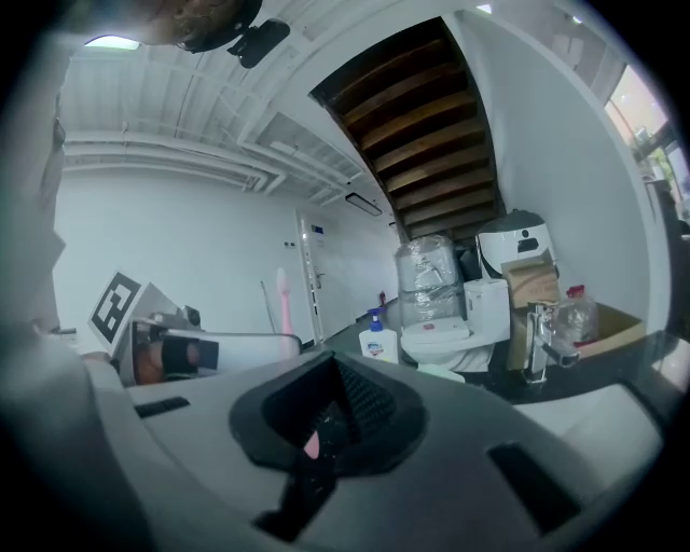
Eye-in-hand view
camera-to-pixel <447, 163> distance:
1.29 meters.
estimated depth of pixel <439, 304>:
1.15 meters.
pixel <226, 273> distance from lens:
1.57 meters.
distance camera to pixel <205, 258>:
1.41 meters.
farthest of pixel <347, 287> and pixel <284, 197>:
Pixel <347, 287>.
